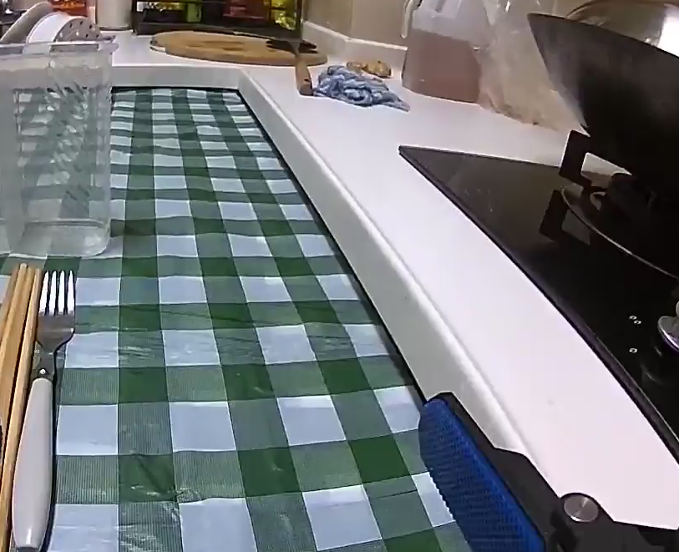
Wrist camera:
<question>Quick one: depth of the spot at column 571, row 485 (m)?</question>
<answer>The depth is 0.187 m.</answer>
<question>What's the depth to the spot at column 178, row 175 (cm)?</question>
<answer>I'd estimate 49.1 cm.</answer>
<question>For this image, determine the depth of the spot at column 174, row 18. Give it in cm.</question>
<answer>Looks like 105.9 cm.</answer>
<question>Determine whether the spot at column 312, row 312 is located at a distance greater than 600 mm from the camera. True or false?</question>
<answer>False.</answer>
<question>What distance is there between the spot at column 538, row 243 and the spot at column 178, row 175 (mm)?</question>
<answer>345 mm</answer>
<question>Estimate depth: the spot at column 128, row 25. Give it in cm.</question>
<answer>Around 109.5 cm.</answer>
